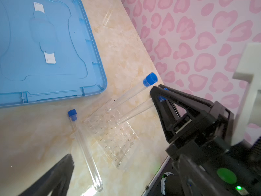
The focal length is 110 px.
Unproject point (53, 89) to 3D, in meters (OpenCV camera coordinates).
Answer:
(-0.161, -0.016, 0.221)

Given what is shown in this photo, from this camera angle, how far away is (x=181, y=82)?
52.5 centimetres

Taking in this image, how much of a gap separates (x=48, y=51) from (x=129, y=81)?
0.234 meters

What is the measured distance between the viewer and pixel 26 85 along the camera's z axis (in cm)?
19.5

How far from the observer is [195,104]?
0.139 metres

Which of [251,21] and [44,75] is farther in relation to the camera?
[251,21]

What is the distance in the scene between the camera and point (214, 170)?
12.6 centimetres

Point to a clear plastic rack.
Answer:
(111, 135)

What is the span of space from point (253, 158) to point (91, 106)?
0.877 feet

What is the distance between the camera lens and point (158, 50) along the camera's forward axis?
1.826 ft

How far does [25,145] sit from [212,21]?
616 millimetres

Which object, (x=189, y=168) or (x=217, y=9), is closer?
(x=189, y=168)

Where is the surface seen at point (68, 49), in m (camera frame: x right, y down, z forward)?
(-0.160, -0.116, 0.271)

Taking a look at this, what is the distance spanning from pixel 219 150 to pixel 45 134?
252 mm

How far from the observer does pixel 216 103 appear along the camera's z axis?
0.512ft

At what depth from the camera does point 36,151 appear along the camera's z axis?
17.7 centimetres

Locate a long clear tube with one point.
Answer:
(135, 111)

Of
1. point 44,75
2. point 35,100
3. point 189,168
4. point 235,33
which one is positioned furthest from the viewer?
point 235,33

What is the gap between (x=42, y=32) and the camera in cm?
24.6
